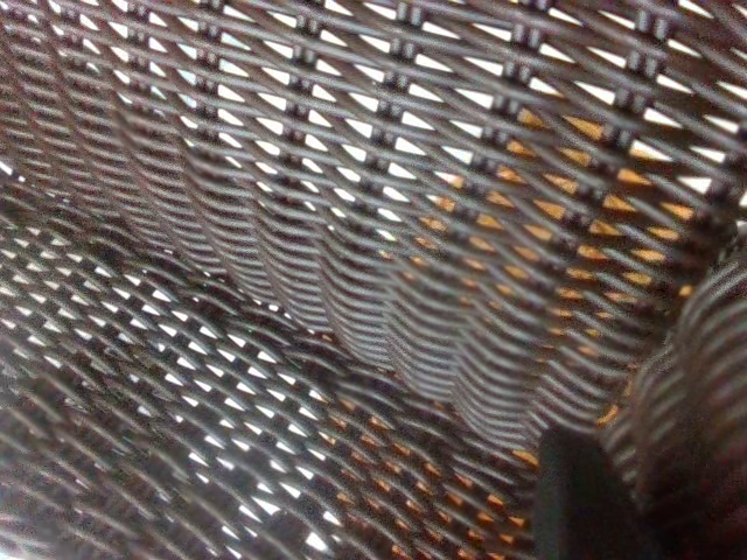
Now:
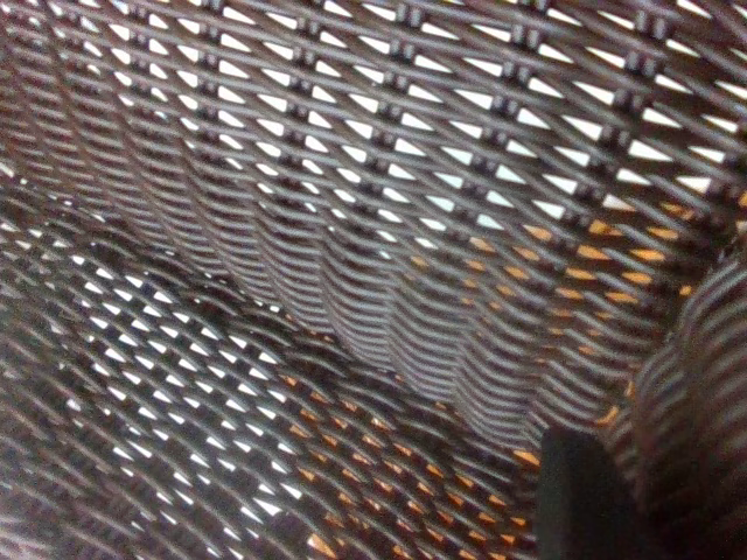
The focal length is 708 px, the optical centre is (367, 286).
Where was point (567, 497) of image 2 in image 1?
on the gripper
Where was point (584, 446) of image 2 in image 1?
on the gripper
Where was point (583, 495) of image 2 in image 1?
on the gripper
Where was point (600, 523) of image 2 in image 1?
on the gripper
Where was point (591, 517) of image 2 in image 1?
on the gripper
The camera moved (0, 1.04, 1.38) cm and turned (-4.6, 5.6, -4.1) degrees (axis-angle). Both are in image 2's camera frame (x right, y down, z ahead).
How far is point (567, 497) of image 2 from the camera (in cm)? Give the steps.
Match in image 1: it moves with the camera, so can't triangulate
Depth: about 9.9 cm
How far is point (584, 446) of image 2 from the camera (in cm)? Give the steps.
Match in image 1: it moves with the camera, so can't triangulate
Depth: about 11.4 cm
